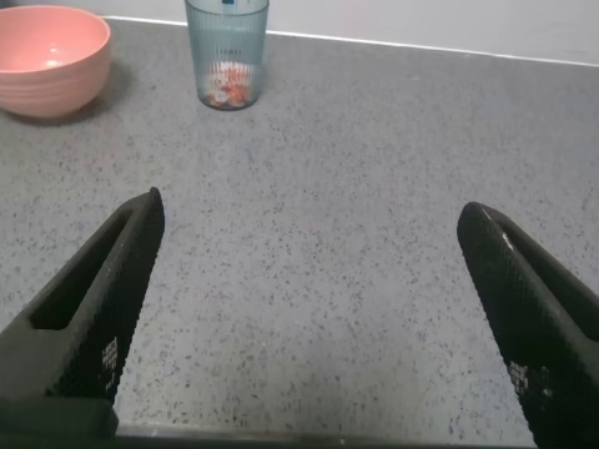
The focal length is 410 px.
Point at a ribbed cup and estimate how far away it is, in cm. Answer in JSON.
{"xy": [225, 20], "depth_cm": 38.2}
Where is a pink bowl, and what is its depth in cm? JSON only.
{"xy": [28, 51], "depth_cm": 44.2}
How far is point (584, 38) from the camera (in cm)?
59.9
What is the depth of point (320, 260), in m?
0.33
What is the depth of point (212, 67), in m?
0.42
